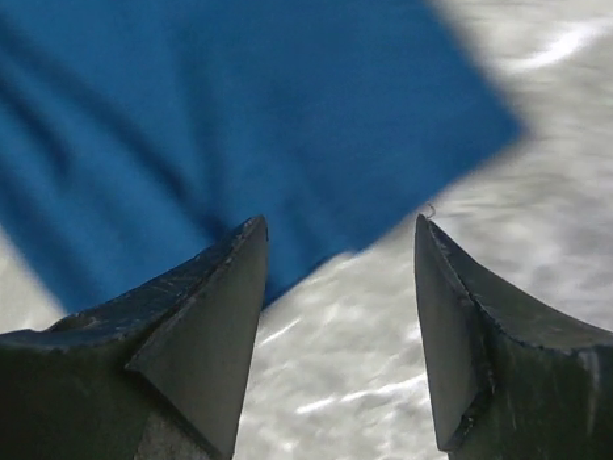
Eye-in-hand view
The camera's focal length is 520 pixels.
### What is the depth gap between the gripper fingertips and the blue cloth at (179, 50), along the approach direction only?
around 11 centimeters

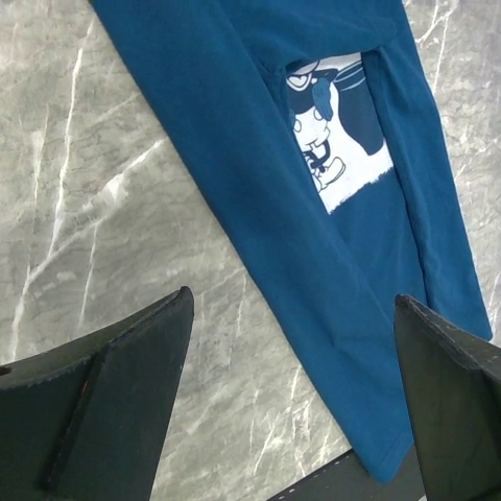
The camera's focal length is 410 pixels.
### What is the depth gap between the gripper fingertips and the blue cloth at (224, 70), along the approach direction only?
around 17 centimeters

